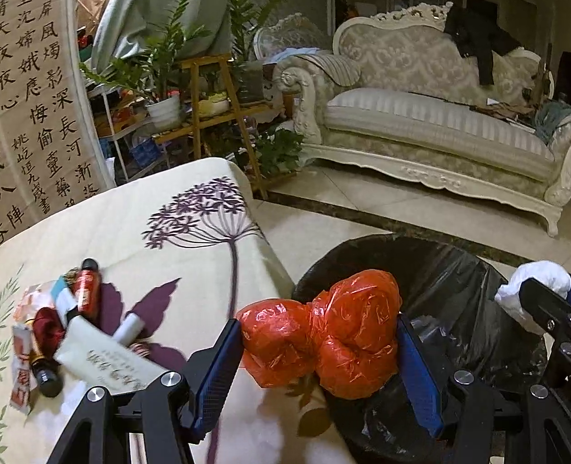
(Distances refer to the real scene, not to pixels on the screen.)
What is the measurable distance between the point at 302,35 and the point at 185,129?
2.80 metres

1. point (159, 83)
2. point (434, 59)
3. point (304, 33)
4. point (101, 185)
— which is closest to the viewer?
point (101, 185)

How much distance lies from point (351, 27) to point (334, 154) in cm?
113.3

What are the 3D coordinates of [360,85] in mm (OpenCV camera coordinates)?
(491, -1025, 1692)

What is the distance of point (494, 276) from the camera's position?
263mm

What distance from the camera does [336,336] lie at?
0.10m

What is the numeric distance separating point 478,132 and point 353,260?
1.20 m

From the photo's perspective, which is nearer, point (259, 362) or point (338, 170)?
point (259, 362)

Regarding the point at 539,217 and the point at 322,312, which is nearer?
the point at 322,312

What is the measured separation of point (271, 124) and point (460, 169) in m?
1.73

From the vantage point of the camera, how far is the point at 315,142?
1520mm

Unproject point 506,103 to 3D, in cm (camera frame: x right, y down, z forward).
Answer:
(129.7, -83.0, 115.5)

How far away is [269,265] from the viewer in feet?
0.69

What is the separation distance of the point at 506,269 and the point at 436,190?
25.06 inches

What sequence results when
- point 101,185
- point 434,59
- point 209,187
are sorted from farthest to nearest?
point 434,59 → point 101,185 → point 209,187

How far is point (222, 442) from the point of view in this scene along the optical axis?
0.11 meters

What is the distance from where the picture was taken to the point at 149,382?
12.2 centimetres

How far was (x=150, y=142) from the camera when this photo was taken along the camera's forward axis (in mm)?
1271

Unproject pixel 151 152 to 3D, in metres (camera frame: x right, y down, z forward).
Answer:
(-0.705, -0.420, 1.297)

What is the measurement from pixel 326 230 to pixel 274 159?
44.9cm

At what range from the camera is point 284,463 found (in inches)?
3.84

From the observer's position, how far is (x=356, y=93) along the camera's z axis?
1.35 meters

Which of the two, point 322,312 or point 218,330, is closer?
point 322,312
